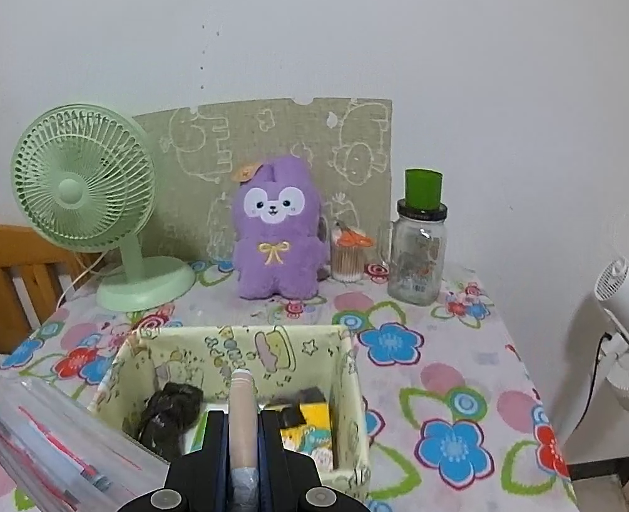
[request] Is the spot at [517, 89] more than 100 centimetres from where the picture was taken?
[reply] no
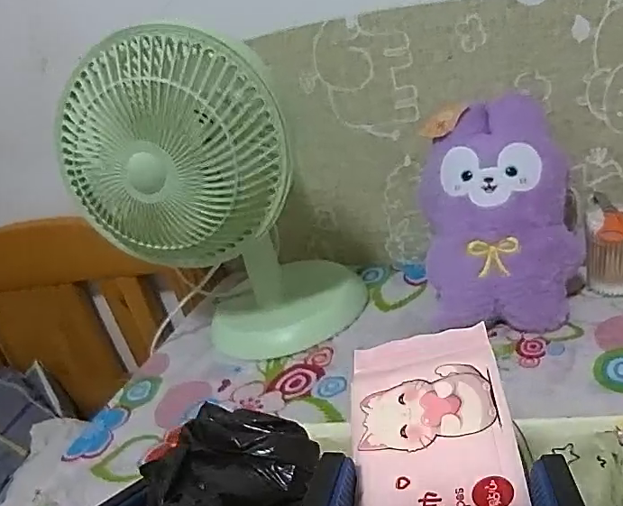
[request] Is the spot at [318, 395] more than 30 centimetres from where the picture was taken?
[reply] yes
